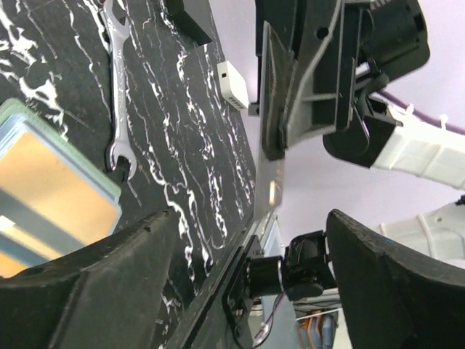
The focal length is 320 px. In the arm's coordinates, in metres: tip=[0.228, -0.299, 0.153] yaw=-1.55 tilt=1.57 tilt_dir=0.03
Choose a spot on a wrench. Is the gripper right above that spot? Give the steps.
Wrench: pixel (118, 30)
Going straight down, the gripper lands at: (42, 253)
Error right in the image ≈ -0.027 m (as if seen from straight overhead; perspective puts the point's pixel right of the landing spot)
Error up in the image ≈ 0.232 m
Image right, in the arm's axes = (cos(yaw), sin(yaw)) = (cos(-1.55), sin(-1.55)) = (0.021, -1.000)
Image up, in the arm's axes = (-sin(yaw), cos(yaw)) = (1.000, 0.021)
Move = error right × image right + error up × image up = -0.027 × (0.021, -1.000) + 0.232 × (1.000, 0.021) = (0.231, 0.032) m
Goal = tip + move = (0.228, -0.299) + (0.231, 0.032) = (0.459, -0.267) m
Length of the move = √(0.231² + 0.032²) = 0.233 m
Lined up (within 0.02 m)? 0.233 ≥ 0.02, so no
